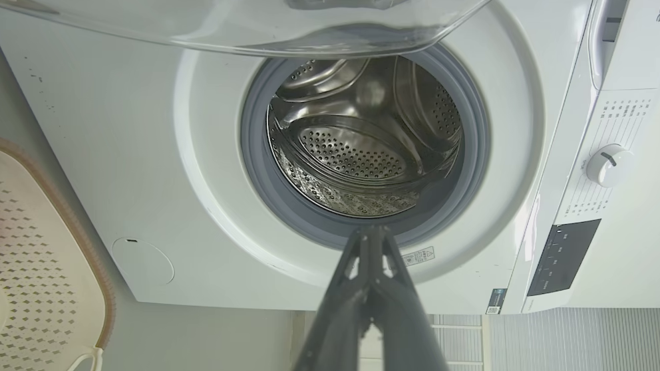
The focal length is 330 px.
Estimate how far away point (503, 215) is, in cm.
50.2
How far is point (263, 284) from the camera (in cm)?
58.9
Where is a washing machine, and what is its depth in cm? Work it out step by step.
Location: (267, 118)
Edge pixels: (54, 150), (639, 150)
Span in pixels = 639 - 54 = 585 px
Real span ≈ 84.2 cm
Depth = focal length * real span / span in pixels = 330 * 84.2 / 585 = 47.5 cm
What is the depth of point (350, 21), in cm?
37.5
